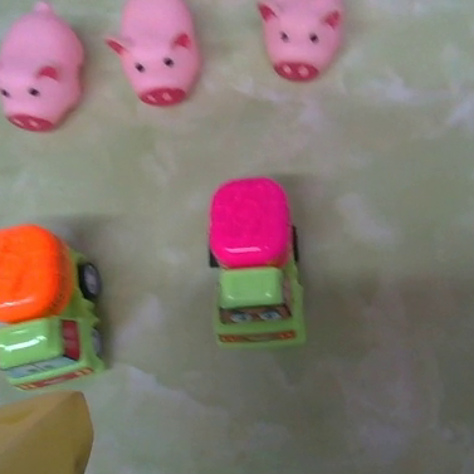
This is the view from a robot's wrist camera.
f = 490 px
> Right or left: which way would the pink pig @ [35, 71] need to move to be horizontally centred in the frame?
right
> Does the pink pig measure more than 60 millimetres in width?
No
